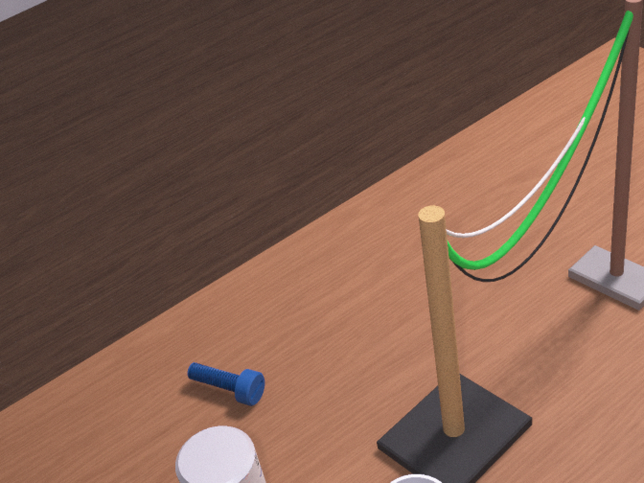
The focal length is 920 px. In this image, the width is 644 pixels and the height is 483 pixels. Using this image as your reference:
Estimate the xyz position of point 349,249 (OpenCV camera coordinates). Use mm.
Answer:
(35, 11, 1189)

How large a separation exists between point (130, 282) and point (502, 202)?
4.675 ft

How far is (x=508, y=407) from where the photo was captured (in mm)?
942

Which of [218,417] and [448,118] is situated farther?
[448,118]

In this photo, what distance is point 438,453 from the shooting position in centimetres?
91.2

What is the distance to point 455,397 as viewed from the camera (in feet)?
2.908

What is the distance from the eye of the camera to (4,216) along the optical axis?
2.746 meters

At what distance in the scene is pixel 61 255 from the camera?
255.5cm

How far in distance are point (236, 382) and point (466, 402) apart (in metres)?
0.249

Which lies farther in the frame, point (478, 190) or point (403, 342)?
point (478, 190)

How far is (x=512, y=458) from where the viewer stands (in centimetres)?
91.3

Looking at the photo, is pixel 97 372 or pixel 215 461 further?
pixel 97 372

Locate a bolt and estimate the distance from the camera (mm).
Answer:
(241, 385), 994 mm

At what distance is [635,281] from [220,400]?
485mm

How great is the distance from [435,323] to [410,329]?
244 millimetres

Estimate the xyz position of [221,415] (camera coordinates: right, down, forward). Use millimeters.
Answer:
(-110, 191, 1012)

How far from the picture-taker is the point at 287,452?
960 mm

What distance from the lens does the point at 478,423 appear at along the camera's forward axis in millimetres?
933
